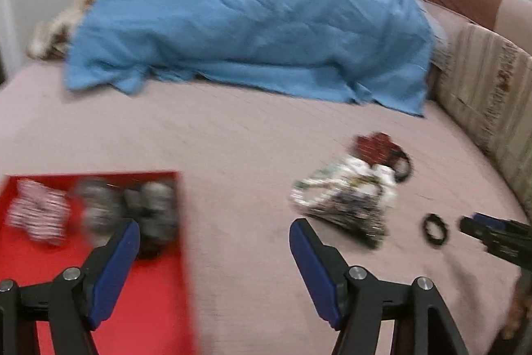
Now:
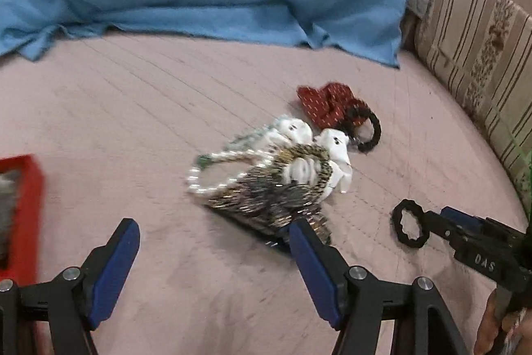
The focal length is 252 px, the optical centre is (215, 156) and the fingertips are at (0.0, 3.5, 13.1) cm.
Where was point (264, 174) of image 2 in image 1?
[347, 190]
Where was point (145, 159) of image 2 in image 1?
[259, 182]
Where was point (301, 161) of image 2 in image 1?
[363, 185]
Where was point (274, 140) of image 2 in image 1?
[344, 172]
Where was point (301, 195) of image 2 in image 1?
[371, 202]
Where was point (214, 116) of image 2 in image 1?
[298, 154]
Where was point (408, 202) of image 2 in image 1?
[432, 215]
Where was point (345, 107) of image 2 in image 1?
[388, 151]
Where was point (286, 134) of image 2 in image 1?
[351, 168]
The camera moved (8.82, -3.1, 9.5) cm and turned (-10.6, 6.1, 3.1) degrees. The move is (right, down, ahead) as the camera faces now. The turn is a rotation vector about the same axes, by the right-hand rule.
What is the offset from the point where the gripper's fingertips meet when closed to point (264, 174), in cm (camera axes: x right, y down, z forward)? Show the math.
Match in image 1: (347, 190)
Lens distortion: too large to triangulate
Depth: about 18.2 cm
Right of the camera = (x - centre x) * depth / focal length = (264 - 215) * 18.2 / 252 = 3.5 cm
Down from the camera = (y - centre y) * depth / focal length = (174 - 156) * 18.2 / 252 = 1.3 cm
Offset = (right, down, depth) - fingertips = (3.5, 1.3, 18.2) - (0.0, 3.5, 13.1) = (3.5, -2.2, 5.1) cm
Would the fingertips close on that exact spot? no
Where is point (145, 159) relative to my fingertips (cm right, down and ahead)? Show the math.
Match in image 1: (259, 182)
Lens distortion: small
With the camera's turn undone = (259, 182) rotated by (10.6, -6.1, -3.1) degrees = (232, 134)
Parallax in x = 232 - 145 = 87 px
Pixels from centre = 232 - 215 = 17 px
Depth = (focal length * move right - pixels from centre * move ahead) / parallax = (252 * 8.82 - 17 * 9.5) / 87 = (2222.64 - 161.5) / 87 = 2061.14 / 87 = 23.7 cm
Right of the camera = (x - centre x) * depth / focal length = (145 - 215) * 23.7 / 252 = -6.6 cm
Down from the camera = (y - centre y) * depth / focal length = (159 - 156) * 23.7 / 252 = 0.3 cm
Offset = (right, down, depth) - fingertips = (-6.6, 0.3, 23.7) - (0.0, 3.5, 13.1) = (-6.6, -3.2, 10.6) cm
Would the fingertips close on that exact spot? no
